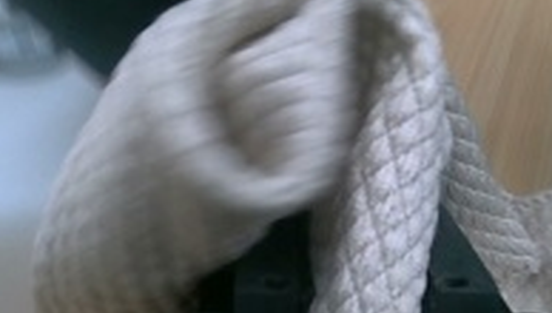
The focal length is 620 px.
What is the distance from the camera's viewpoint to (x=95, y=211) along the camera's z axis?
0.220 feet

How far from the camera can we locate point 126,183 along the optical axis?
67 millimetres

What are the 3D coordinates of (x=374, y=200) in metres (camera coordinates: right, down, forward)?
(0.012, 0.005, 0.073)

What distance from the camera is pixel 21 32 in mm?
103

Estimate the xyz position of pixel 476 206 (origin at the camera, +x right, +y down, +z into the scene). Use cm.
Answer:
(3.2, 0.8, 9.9)

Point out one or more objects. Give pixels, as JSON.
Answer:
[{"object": "cloth", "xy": [314, 192]}]

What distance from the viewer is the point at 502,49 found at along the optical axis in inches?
12.64

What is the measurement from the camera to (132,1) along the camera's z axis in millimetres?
105

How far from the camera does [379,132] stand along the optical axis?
0.076 metres

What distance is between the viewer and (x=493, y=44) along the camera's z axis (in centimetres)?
32.3

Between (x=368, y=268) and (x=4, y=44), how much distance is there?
0.230ft

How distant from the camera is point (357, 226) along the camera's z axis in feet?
0.234
